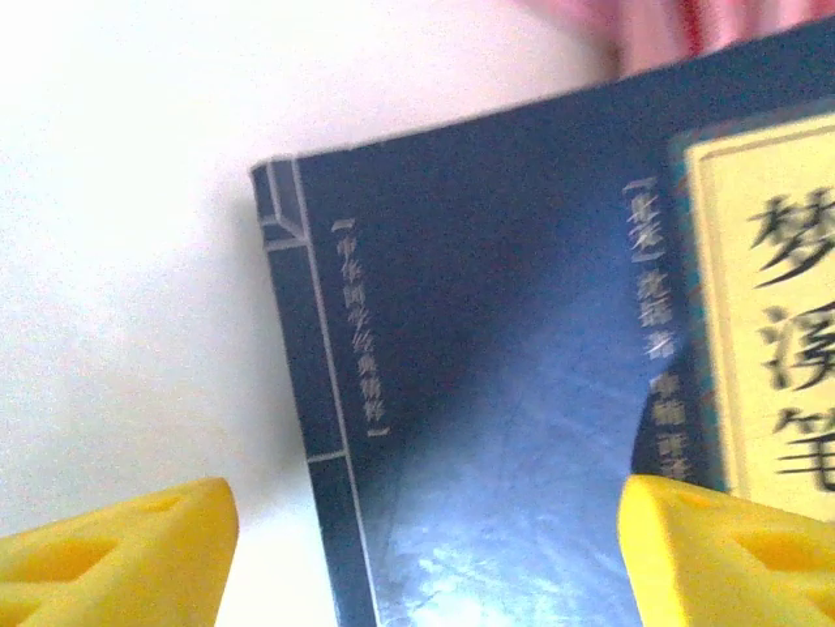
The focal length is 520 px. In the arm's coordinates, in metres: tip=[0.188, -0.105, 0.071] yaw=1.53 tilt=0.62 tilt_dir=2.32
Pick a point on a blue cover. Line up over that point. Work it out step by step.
Blue cover: pixel (496, 393)
Spot straight below the gripper: (392, 477)
Error right in the picture ≈ 0.017 m
Error up in the picture ≈ 0.018 m
Picture right, in the arm's axes = (cos(yaw), sin(yaw)) = (cos(1.53), sin(1.53)) = (0.041, 0.999)
Picture up, in the arm's axes = (-sin(yaw), cos(yaw)) = (-0.999, 0.041)
Move = error right × picture right + error up × picture up = 0.017 × (0.041, 0.999) + 0.018 × (-0.999, 0.041) = (-0.017, 0.018) m
Target = tip + move = (0.188, -0.105) + (-0.017, 0.018) = (0.171, -0.087) m
Distance to move = √((-0.017)² + 0.018²) = 0.025 m
Lined up to begin with (within 0.02 m)? 0.025 ≥ 0.02, so no
